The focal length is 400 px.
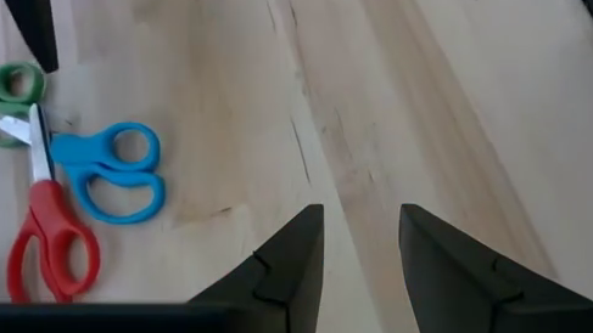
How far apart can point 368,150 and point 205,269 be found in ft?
0.332

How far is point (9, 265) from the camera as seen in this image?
231 mm

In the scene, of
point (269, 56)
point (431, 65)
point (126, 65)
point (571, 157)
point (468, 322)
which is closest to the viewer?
point (468, 322)

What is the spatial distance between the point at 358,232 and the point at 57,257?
0.164 m

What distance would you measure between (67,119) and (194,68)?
0.291ft

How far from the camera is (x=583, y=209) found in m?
0.157

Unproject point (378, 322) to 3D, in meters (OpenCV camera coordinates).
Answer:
(0.036, 0.069, 0.174)

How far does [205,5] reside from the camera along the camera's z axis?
0.238 m

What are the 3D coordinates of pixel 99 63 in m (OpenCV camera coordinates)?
(-0.123, -0.065, 0.253)

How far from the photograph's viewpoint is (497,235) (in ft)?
0.542

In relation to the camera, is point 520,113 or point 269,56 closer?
point 520,113

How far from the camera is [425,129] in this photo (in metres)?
0.183

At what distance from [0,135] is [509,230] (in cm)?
30.3

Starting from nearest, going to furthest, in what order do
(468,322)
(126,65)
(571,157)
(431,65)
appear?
(468,322) < (571,157) < (431,65) < (126,65)

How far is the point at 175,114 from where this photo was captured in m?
0.228

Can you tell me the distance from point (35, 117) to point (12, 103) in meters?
0.028

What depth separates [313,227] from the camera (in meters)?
0.089

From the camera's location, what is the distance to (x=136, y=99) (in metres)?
0.239

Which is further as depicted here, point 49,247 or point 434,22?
point 49,247

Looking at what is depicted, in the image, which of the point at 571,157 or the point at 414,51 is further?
the point at 414,51

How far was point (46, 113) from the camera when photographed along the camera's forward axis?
256mm

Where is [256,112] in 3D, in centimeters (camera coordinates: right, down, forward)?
(-2.1, -2.9, 21.3)

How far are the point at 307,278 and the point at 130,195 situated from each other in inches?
7.05
